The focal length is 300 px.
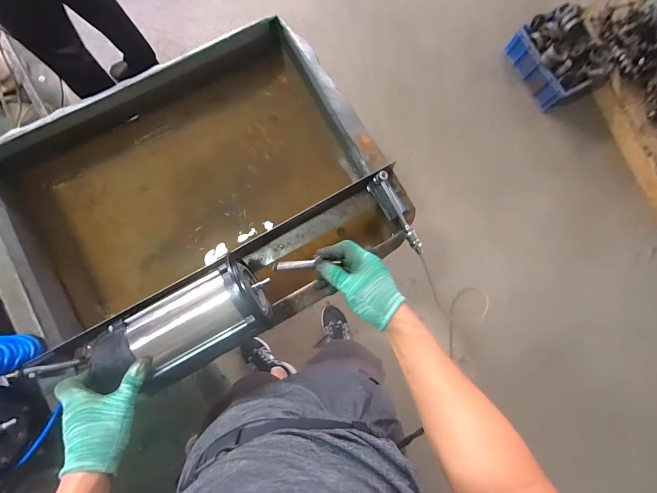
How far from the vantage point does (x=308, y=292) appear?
579 mm

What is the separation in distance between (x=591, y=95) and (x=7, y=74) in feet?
8.530

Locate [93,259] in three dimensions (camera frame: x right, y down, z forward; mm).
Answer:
(-567, 33, 722)

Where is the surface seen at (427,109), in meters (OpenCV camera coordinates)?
(0.469, -0.649, 1.423)

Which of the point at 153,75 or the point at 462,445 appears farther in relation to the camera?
the point at 153,75

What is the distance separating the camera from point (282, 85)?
0.798m

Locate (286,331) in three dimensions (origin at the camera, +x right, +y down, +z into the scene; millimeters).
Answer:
(-186, 372, 1312)

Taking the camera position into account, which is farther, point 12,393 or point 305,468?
point 12,393

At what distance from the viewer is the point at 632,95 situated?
132.8cm

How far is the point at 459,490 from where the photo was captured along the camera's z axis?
13.00 inches

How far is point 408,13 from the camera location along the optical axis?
4.706ft

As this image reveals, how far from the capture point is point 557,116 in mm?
1445

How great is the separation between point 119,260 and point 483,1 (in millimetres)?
1766

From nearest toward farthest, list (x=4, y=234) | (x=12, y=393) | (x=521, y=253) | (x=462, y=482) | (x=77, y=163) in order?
(x=462, y=482) < (x=12, y=393) < (x=4, y=234) < (x=77, y=163) < (x=521, y=253)

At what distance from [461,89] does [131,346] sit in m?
1.589

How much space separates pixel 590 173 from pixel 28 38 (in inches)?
89.46

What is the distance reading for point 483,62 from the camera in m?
1.419

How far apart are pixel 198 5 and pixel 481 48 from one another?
133.8 centimetres

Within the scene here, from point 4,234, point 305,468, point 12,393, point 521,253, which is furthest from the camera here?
point 521,253

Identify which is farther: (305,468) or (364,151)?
(364,151)

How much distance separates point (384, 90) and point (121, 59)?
3.797 feet

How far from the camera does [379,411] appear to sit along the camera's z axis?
45.3cm

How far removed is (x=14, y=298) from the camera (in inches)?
21.63
